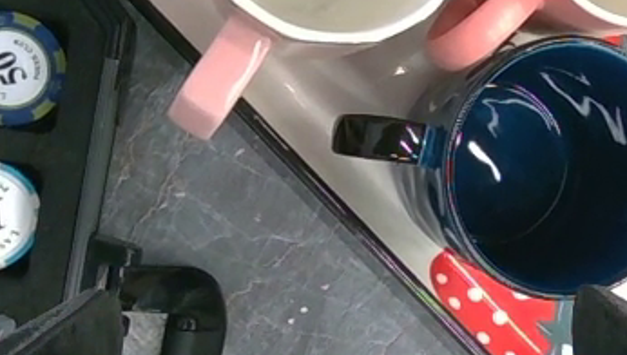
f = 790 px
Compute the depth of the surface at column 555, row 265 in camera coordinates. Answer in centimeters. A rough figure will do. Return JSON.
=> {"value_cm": 30}
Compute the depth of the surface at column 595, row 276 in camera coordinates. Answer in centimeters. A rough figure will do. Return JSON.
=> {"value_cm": 27}
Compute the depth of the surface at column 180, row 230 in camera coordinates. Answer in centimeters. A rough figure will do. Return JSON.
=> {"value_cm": 33}
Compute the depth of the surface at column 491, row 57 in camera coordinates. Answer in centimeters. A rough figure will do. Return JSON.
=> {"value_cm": 26}
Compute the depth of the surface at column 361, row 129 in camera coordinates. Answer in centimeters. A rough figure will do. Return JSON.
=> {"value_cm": 27}
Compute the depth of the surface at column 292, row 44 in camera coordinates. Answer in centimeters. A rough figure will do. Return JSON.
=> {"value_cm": 23}
